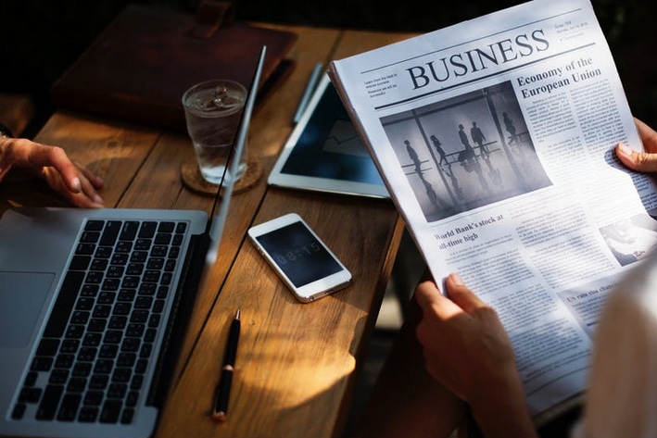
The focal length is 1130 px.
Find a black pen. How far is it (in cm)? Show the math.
Pixel: (227, 370)
Edge pixels: (218, 420), (238, 309)
Apparent span = √((238 − 218)² + (420 − 309)²) = 113 px
Real span ≈ 11.5 cm
Depth = focal length × real span ÷ apparent span = 1130 × 11.5 ÷ 113 = 115.0 cm
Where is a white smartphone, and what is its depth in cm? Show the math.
Pixel: (299, 257)
Edge pixels: (261, 223), (336, 290)
Apparent span = √((336 − 261)² + (290 − 223)²) = 101 px
Real span ≈ 11.3 cm
Depth = focal length × real span ÷ apparent span = 1130 × 11.3 ÷ 101 = 126.4 cm
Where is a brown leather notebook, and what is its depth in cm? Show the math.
Pixel: (166, 63)
Edge pixels: (51, 87), (296, 35)
Apparent span = √((296 − 51)² + (87 − 35)²) = 250 px
Real span ≈ 33.1 cm
Depth = focal length × real span ÷ apparent span = 1130 × 33.1 ÷ 250 = 149.6 cm
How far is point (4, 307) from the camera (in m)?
1.21
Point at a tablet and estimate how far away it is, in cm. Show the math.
Pixel: (327, 151)
Edge pixels: (306, 108), (348, 193)
Apparent span = √((348 − 306)² + (193 − 108)²) = 95 px
Real span ≈ 11.7 cm
Depth = focal length × real span ÷ apparent span = 1130 × 11.7 ÷ 95 = 139.2 cm
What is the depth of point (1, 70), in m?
1.79
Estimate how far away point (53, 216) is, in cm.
131.7
